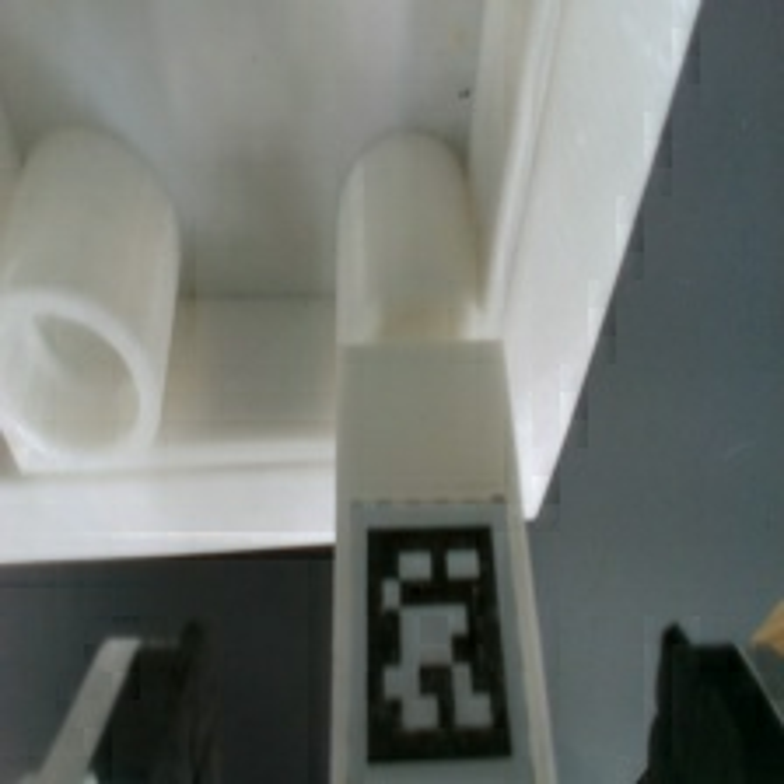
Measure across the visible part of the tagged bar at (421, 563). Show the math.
Real size ≈ 3.0 cm
Opposite edges: (337, 563), (526, 563)
Size in pixels = 526 − 337 = 189 px
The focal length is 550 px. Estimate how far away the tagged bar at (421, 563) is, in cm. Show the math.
Depth = focal length × real size / size in pixels = 550 × 3.0 / 189 = 8.7 cm
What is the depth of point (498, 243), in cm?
10.0
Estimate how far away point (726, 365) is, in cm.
17.3
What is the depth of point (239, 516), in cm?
13.3
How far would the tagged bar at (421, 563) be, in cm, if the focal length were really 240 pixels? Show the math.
Depth = focal length × real size / size in pixels = 240 × 3.0 / 189 = 3.8 cm
